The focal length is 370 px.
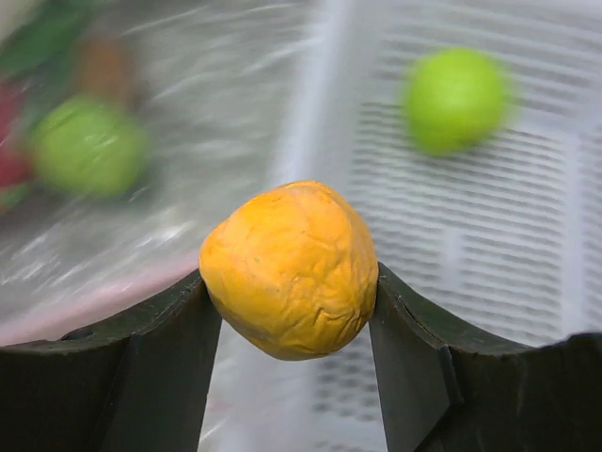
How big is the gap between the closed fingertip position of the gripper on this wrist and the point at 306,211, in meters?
0.040

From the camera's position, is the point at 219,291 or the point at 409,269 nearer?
the point at 219,291

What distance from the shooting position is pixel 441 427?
0.068 m

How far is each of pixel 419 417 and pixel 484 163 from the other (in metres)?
0.291

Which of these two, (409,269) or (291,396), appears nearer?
(291,396)

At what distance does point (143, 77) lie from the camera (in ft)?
1.076

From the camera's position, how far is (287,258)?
107mm

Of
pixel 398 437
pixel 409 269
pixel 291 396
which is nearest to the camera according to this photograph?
pixel 398 437

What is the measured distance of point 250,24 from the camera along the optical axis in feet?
1.146

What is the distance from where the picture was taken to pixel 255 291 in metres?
0.105

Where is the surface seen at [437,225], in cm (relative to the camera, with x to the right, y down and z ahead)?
(10.6, 0.1, 30.1)

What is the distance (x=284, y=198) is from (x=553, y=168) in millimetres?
302

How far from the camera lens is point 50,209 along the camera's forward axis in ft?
0.953

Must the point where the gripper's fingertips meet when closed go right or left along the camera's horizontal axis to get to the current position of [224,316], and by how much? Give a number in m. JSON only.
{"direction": "left", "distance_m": 0.021}

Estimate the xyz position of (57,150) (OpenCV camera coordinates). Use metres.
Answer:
(-0.180, -0.053, 0.263)

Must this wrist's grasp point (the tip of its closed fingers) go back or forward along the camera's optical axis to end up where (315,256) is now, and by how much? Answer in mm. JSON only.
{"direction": "back", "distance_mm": 40}

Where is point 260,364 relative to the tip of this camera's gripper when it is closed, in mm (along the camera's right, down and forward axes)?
(-29, 82, 115)

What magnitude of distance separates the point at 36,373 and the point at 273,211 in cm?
7.7

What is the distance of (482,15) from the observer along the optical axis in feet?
0.865

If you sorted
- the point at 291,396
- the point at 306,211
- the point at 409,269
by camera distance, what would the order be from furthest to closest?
the point at 409,269 > the point at 291,396 > the point at 306,211

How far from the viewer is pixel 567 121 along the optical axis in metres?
0.328

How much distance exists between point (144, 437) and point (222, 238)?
2.18 inches

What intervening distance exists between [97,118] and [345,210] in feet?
0.765

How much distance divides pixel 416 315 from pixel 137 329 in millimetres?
64

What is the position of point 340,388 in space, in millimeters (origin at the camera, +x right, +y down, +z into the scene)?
(23, 117, 263)

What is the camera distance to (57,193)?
294 mm
